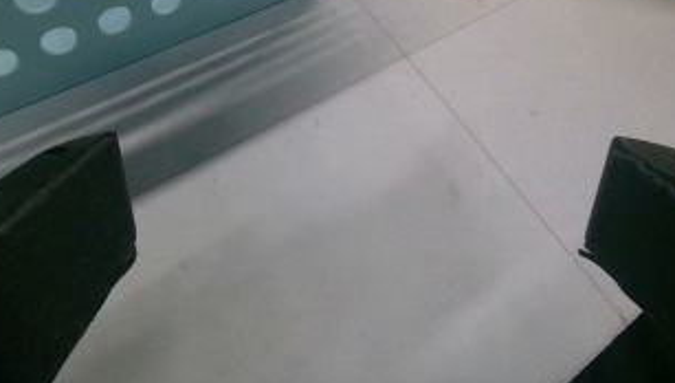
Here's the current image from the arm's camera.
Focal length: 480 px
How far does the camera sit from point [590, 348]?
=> Roughly 13.6cm.
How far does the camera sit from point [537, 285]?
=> Roughly 14.1cm.
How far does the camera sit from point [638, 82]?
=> Roughly 18.2cm.
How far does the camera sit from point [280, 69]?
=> Roughly 15.6cm.
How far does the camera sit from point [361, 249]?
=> Roughly 13.6cm.
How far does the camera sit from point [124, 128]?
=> Roughly 13.8cm.
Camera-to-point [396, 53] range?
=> Roughly 16.7cm.
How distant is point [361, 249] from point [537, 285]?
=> Roughly 5.3cm.
